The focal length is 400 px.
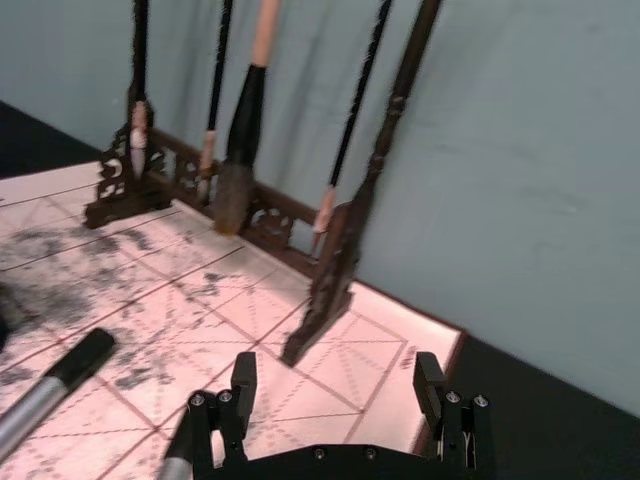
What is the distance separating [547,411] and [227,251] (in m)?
0.33

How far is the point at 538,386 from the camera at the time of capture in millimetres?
344

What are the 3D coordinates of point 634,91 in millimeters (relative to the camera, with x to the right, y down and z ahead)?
(234, -110, 288)

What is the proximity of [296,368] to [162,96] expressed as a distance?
1.232 ft

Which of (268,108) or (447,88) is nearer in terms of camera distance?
(447,88)

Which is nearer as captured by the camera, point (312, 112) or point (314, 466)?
point (314, 466)

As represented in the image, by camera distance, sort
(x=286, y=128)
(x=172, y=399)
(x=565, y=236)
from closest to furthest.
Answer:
(x=172, y=399) → (x=565, y=236) → (x=286, y=128)

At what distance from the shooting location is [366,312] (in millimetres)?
387

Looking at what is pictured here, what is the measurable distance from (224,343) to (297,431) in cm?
9.0

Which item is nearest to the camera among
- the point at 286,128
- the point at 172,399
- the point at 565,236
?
the point at 172,399

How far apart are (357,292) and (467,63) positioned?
0.772 ft

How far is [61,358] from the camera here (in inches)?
9.67

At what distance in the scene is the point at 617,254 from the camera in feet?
1.07

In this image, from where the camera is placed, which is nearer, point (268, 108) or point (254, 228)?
point (254, 228)

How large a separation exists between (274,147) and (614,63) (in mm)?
309

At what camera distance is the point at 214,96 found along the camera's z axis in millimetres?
309

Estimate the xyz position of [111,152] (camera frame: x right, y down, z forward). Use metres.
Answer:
(-0.199, -0.085, 0.378)

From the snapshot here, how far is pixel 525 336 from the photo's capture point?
1.249ft

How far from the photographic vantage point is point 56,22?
521mm

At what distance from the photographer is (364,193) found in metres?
0.28

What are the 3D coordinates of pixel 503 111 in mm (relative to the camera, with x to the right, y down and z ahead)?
(157, -108, 329)

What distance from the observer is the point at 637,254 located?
31.9 cm

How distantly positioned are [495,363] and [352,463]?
30.1 cm
